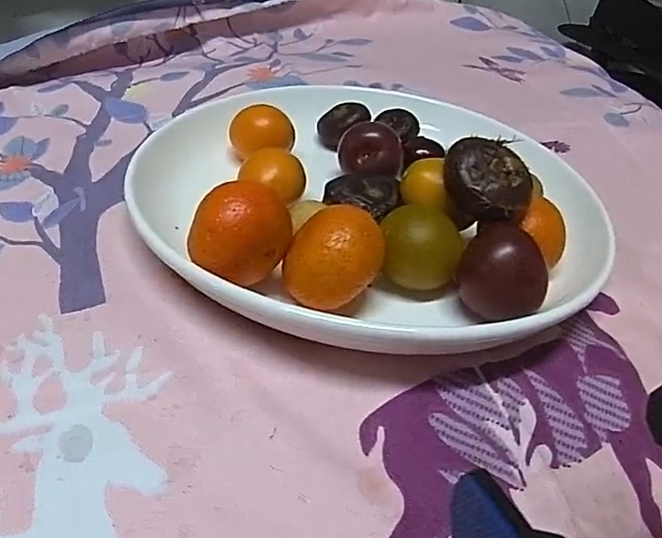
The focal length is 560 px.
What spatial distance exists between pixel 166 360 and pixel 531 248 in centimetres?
15.6

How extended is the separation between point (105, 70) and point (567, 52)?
544 mm

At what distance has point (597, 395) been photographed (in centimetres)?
21.9

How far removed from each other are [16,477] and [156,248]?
0.104 metres

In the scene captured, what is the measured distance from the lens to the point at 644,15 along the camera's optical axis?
3.469 ft

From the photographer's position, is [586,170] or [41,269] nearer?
[41,269]

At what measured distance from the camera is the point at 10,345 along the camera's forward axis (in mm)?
213

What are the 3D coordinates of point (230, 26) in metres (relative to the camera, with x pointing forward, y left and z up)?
(0.576, 0.101, 0.271)

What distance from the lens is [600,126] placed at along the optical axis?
0.448 meters

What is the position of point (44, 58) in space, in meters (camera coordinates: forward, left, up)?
(0.465, 0.266, 0.212)

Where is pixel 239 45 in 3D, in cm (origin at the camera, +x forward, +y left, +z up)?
(57.1, 9.1, 24.4)

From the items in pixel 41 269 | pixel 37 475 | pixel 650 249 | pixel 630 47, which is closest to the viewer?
pixel 37 475

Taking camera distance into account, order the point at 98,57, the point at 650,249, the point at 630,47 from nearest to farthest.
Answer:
1. the point at 650,249
2. the point at 98,57
3. the point at 630,47

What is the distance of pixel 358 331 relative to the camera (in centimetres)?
18.8

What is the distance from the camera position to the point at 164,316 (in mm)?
232

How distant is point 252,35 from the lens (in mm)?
596

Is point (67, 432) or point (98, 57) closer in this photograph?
point (67, 432)

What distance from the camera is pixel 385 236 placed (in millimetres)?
237

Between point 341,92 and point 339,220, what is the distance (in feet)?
0.656

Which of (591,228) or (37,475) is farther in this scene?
(591,228)

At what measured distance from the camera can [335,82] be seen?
1.559 ft

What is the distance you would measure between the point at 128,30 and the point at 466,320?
451 mm

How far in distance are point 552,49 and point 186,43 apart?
1.452 feet
